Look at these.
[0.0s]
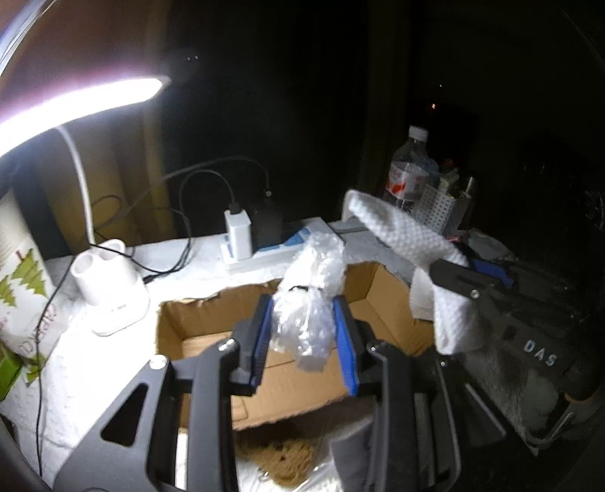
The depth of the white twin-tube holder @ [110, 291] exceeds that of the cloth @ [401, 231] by 9.9cm.
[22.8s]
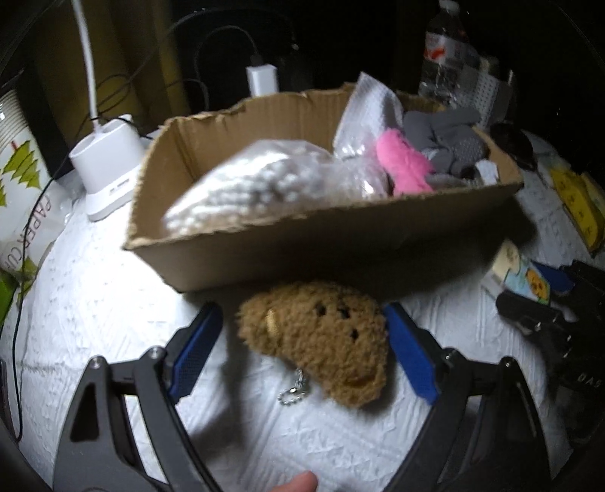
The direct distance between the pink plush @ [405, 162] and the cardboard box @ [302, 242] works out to 8.8cm.
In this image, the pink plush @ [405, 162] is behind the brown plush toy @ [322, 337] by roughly 3.9cm.
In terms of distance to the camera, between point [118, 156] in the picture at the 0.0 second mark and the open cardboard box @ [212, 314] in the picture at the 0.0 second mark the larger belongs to point [118, 156] in the picture at the 0.0 second mark.
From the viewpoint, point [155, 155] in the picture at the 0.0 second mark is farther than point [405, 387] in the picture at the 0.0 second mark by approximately 30.4cm.
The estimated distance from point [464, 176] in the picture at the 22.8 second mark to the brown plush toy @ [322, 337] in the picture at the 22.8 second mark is 14.9cm.
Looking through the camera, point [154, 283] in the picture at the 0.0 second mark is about 29.0cm away.
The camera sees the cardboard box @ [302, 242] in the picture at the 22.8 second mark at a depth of 10.3cm.
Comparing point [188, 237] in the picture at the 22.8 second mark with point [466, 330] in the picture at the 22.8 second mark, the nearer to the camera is point [188, 237] in the picture at the 22.8 second mark.
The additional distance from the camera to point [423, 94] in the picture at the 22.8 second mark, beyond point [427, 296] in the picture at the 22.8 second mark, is 14.8cm.
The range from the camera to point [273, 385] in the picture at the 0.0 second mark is 20.6cm.
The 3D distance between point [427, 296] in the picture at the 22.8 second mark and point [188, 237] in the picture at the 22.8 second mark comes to 13.9cm.
